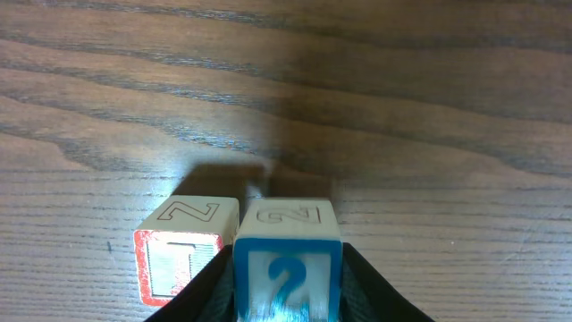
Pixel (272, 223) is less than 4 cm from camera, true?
no
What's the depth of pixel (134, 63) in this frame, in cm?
11.0 cm
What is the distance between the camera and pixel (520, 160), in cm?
11.4 cm
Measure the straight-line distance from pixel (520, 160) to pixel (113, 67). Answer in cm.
16.3 cm
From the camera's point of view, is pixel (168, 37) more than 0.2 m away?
no
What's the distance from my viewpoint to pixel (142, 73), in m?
0.110 m
